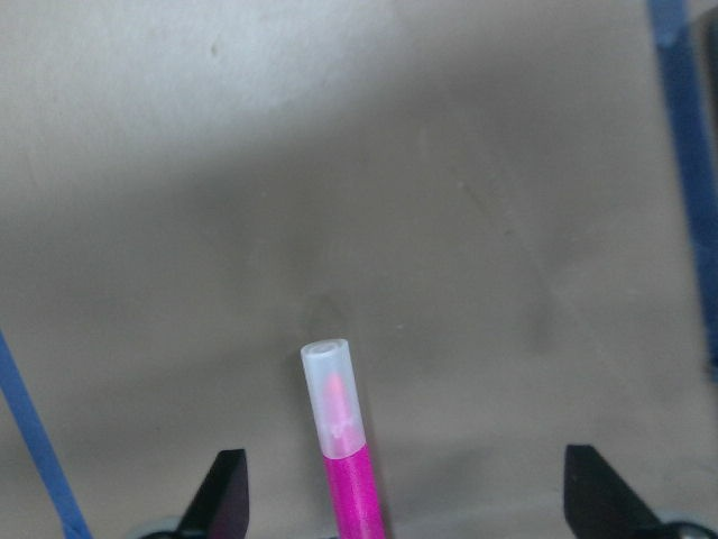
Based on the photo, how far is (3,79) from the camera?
0.17m

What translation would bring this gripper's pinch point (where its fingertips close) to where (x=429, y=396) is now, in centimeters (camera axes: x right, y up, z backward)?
(1.0, 1.6, -1.3)

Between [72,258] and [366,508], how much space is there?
0.431ft

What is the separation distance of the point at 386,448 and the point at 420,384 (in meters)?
0.03

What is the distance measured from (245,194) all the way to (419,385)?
0.277ft

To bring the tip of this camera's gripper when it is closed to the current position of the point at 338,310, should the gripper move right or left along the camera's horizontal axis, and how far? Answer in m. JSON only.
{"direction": "left", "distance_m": 0.020}

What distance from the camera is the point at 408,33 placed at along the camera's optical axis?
0.498 ft

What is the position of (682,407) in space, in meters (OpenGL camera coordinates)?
(0.101, -0.043, -0.163)

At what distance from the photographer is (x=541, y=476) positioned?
6.85 inches

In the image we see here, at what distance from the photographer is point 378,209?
0.535ft

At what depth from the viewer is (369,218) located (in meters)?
0.16

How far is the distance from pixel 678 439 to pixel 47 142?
0.23 metres

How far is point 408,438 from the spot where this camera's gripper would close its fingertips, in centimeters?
1.7

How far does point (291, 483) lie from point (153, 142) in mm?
126

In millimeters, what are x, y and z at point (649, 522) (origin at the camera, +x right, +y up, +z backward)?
(61, -53, -110)

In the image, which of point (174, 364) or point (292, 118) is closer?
point (292, 118)

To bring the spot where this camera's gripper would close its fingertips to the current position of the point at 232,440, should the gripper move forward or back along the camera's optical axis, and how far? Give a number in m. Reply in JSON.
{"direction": "forward", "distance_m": 0.025}

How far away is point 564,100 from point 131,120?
0.13 m

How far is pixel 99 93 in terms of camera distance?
0.548 ft

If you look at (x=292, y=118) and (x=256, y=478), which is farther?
(x=256, y=478)

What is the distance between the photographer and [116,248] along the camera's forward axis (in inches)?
6.95

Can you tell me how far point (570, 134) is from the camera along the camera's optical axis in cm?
15.2

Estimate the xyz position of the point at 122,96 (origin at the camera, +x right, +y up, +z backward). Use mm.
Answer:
(-77, 56, -166)

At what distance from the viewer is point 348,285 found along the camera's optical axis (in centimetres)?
16.9
